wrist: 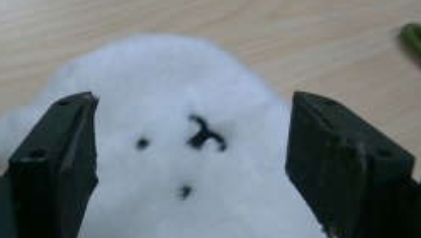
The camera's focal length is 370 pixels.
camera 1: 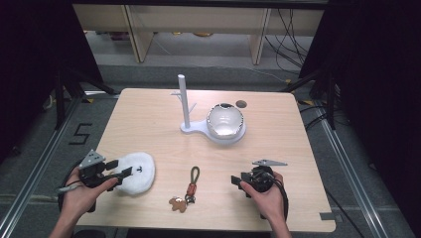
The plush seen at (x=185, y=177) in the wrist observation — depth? It's 15.3 centimetres away.
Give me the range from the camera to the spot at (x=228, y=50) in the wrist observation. About 22.9 centimetres from the camera.
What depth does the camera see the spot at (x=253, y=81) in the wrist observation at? Around 19.1 centimetres.
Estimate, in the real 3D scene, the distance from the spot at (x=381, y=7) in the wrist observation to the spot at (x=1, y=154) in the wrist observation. Approximately 27.5 centimetres.
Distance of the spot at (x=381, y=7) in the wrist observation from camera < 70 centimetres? Yes
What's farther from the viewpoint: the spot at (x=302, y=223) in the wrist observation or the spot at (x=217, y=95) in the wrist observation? My answer is the spot at (x=217, y=95) in the wrist observation.
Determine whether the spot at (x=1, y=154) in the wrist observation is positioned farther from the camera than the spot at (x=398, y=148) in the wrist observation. Yes
